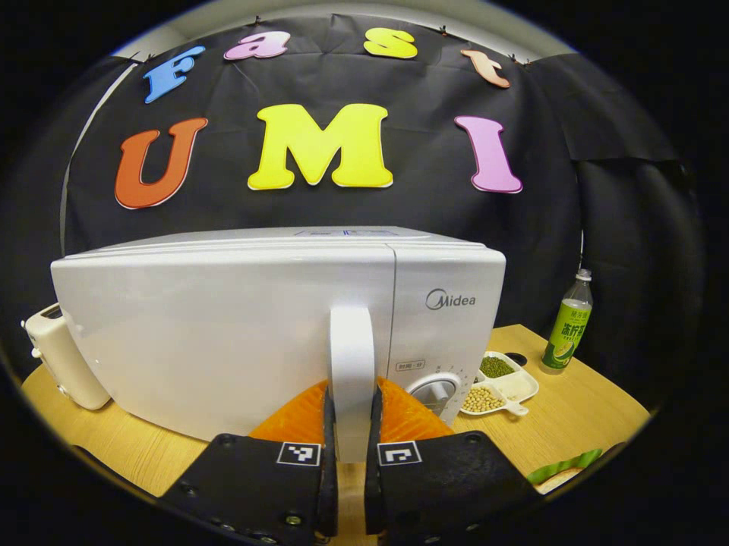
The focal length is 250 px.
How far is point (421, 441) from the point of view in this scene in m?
0.066

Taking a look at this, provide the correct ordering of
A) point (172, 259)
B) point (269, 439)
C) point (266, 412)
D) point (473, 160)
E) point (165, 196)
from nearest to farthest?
1. point (269, 439)
2. point (172, 259)
3. point (266, 412)
4. point (165, 196)
5. point (473, 160)

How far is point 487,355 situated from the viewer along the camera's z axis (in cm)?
39.7

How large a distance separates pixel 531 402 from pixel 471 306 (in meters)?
0.305

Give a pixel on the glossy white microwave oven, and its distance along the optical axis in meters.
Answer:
(213, 334), 0.128 meters

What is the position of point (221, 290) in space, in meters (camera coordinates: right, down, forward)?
(-0.083, 0.011, 0.123)

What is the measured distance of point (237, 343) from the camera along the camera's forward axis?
0.430ft

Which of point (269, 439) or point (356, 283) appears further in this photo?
point (356, 283)

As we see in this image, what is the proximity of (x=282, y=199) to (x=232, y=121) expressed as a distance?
0.313 metres

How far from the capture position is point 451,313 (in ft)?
0.461

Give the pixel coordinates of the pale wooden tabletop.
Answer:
(577, 417)

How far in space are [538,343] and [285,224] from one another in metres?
0.680

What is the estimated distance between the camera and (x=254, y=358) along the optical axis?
5.32 inches

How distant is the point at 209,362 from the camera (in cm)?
13.3

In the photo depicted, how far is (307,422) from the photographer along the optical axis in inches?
3.45

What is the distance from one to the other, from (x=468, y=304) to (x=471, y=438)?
9.3 cm

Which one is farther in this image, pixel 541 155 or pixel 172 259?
pixel 541 155

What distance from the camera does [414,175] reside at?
1.824 feet

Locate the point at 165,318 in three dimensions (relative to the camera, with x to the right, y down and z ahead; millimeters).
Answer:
(-133, 34, 121)
